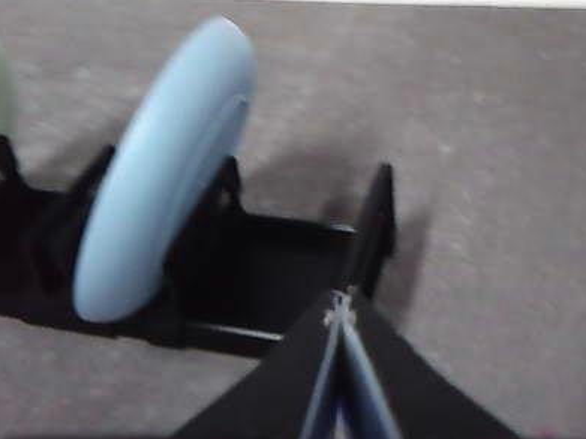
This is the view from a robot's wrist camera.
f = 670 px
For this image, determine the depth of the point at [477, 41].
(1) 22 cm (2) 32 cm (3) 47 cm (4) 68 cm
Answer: 4
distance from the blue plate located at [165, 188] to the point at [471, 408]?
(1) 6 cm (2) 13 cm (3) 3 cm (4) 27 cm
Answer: 4
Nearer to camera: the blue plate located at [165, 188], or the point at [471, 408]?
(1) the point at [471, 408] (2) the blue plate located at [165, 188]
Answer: 1
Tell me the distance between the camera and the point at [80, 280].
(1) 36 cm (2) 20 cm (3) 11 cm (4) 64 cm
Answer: 1
